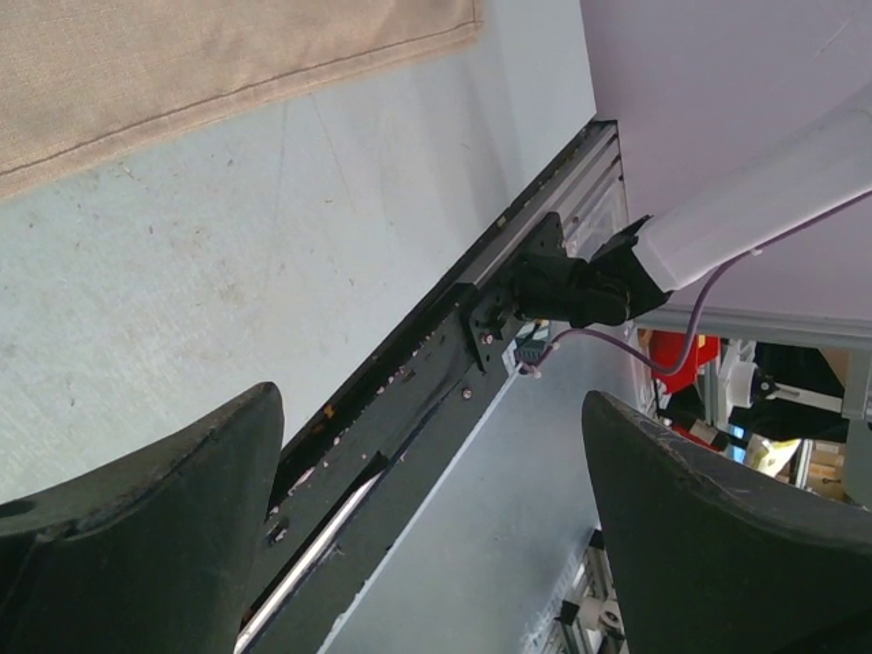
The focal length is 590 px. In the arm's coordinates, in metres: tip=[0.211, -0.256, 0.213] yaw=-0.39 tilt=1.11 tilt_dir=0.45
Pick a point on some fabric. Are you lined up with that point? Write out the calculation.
Fabric: pixel (18, 89)
Going straight down, the gripper lands at: (79, 330)
Offset right in the picture ≈ -0.015 m
Offset up in the picture ≈ 0.105 m
Picture right, in the arm's axes = (cos(yaw), sin(yaw)) = (cos(-0.39), sin(-0.39)) = (0.925, -0.380)
Picture up, in the arm's axes = (-sin(yaw), cos(yaw)) = (0.380, 0.925)
Move = offset right * picture right + offset up * picture up = -0.015 * (0.925, -0.380) + 0.105 * (0.380, 0.925) = (0.026, 0.103) m
Goal = tip + move = (0.211, -0.256) + (0.026, 0.103) = (0.237, -0.153) m
Distance to move = sqrt(0.026^2 + 0.103^2) = 0.106 m
Lined up (within 0.02 m)? 0.106 >= 0.02, so no
